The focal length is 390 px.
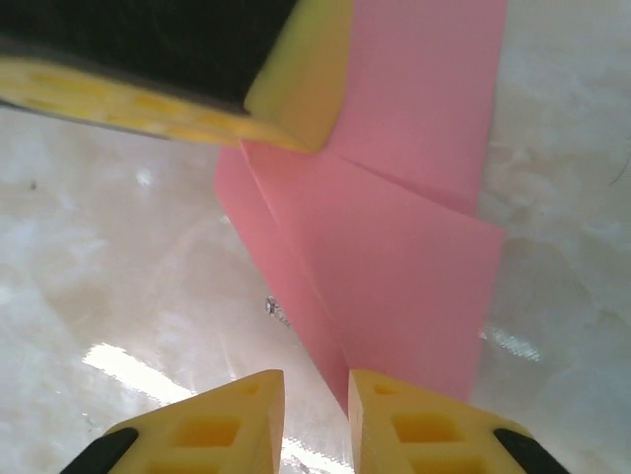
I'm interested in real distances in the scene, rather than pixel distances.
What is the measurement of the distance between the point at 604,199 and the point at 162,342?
0.18 m

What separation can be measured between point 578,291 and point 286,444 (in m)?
0.12

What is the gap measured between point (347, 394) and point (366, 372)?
2.59 inches

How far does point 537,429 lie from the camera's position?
0.14m

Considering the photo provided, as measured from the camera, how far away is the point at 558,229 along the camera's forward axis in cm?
14.3

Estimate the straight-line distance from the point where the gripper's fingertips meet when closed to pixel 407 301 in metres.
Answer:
0.06

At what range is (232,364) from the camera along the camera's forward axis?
0.15 metres

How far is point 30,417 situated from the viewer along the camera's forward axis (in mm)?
154

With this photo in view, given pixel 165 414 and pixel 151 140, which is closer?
pixel 165 414

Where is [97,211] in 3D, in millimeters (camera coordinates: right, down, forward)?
(-88, -12, 155)

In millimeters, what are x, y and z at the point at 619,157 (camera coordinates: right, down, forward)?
(113, -31, 142)

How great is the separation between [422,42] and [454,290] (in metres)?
0.10

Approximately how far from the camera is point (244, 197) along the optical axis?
5.96 inches

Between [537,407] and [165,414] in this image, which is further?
[537,407]

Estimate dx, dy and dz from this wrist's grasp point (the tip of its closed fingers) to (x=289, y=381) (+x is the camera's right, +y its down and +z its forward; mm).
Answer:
(-11, 18, 54)

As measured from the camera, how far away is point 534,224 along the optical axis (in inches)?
5.64

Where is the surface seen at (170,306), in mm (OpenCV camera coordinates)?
(-57, 26, 152)

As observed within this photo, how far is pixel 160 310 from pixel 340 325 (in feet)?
0.23

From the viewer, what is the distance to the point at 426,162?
14.5cm

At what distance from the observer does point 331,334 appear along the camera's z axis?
145 millimetres

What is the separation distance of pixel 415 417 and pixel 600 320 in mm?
111

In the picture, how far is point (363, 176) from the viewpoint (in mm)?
148

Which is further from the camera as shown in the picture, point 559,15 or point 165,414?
point 559,15

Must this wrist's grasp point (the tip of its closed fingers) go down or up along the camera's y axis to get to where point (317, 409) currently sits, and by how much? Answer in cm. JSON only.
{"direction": "down", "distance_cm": 2.8}

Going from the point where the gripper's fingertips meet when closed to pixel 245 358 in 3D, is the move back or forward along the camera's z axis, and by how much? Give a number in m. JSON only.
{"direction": "forward", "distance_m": 0.055}
